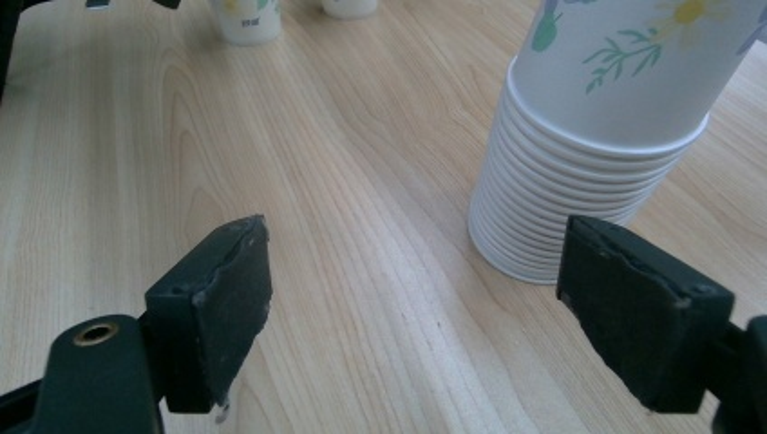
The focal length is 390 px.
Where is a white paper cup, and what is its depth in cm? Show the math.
Position in the image: (237, 28)
Edge pixels: (219, 22), (279, 22)
Size in pixels = 279 − 219 = 60 px
True size ≈ 4.9 cm
Distance = focal length × true size ÷ size in pixels = 390 × 4.9 ÷ 60 = 31.9 cm
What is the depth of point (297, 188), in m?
0.246
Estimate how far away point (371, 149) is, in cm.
26.6
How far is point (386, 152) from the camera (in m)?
0.264
